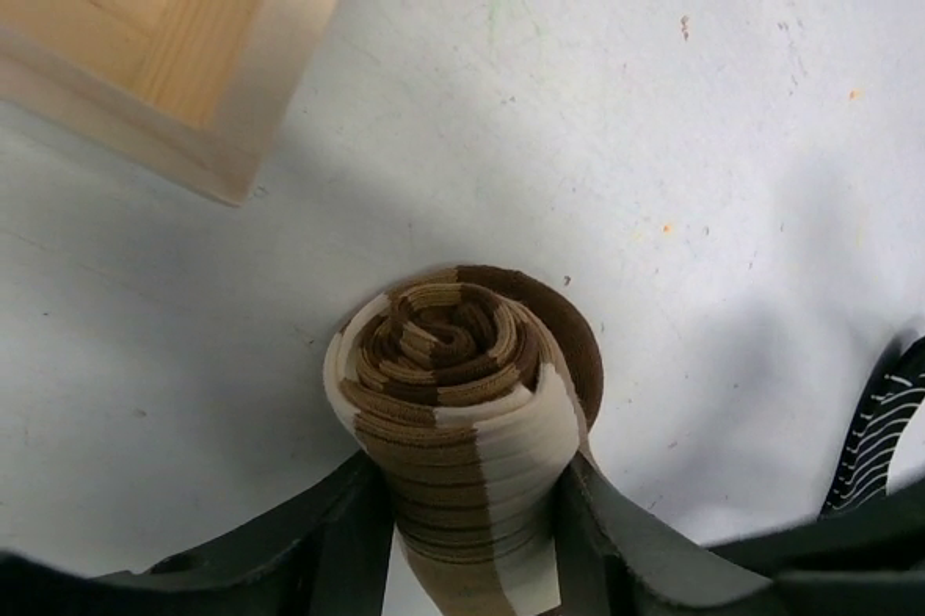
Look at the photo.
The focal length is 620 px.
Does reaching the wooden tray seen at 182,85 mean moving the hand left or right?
For the wooden tray seen at 182,85, it's left.
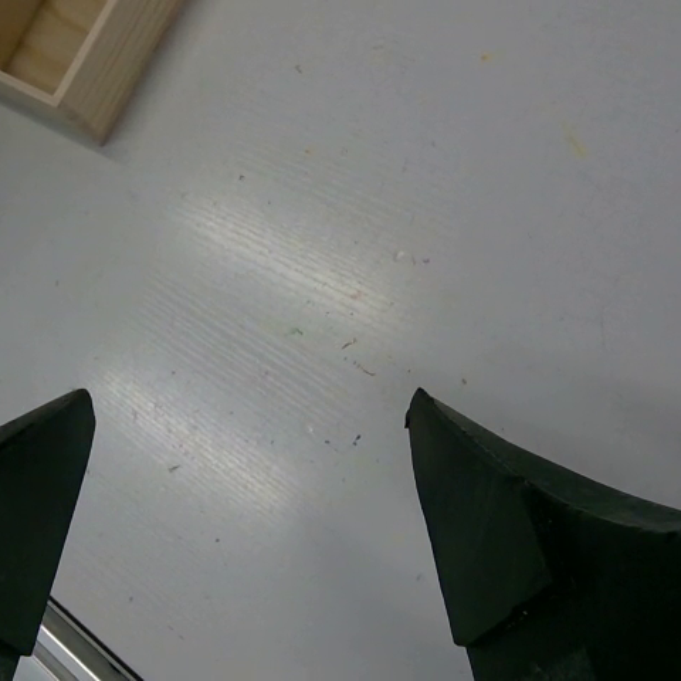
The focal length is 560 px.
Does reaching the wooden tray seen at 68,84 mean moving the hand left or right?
For the wooden tray seen at 68,84, it's left.
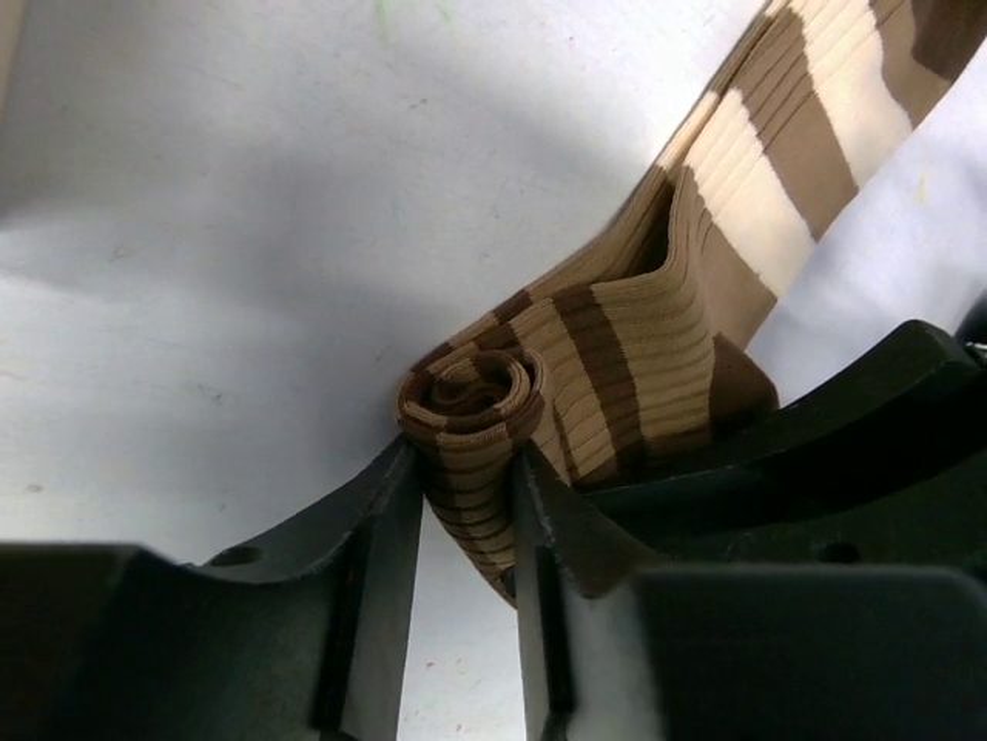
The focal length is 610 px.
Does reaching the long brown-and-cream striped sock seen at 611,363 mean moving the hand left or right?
For the long brown-and-cream striped sock seen at 611,363, it's right.
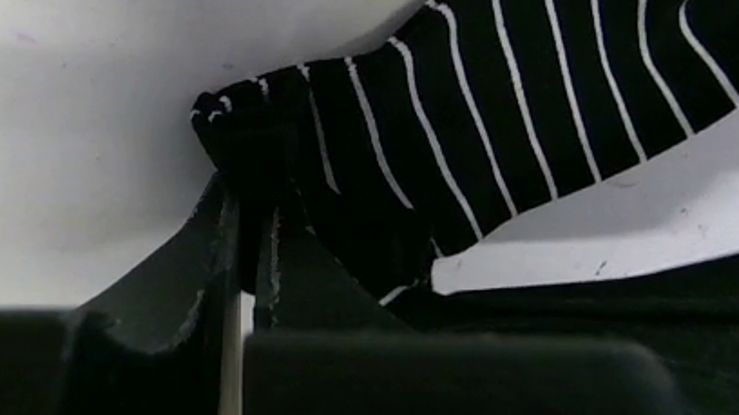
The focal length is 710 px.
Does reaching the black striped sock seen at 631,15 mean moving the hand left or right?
For the black striped sock seen at 631,15, it's right.
